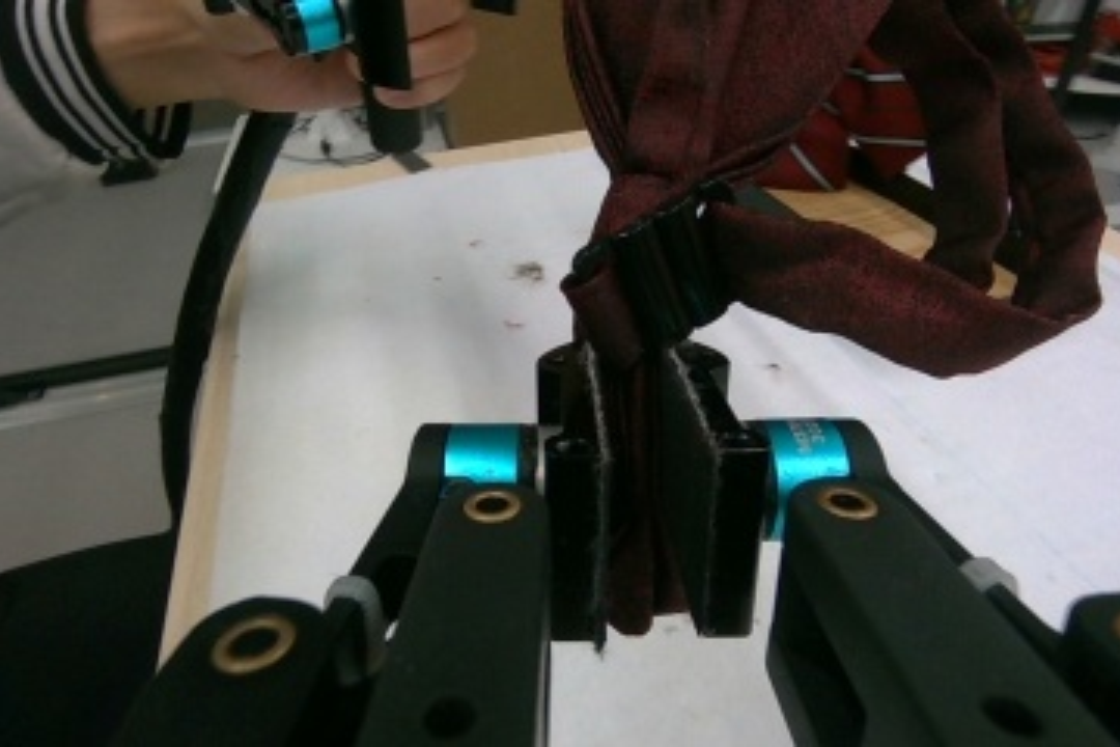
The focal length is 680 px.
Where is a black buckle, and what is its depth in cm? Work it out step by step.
Pixel: (661, 256)
Edges: (644, 220), (699, 324)
Size in pixels = √((699 − 644)² + (324 − 220)²) = 118 px
Real size ≈ 1.6 cm
Depth = focal length × real size ÷ size in pixels = 680 × 1.6 ÷ 118 = 9.2 cm
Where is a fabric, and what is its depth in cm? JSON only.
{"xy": [704, 76], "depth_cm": 9.3}
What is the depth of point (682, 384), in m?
0.09
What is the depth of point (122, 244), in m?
1.88
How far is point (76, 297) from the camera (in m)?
1.66
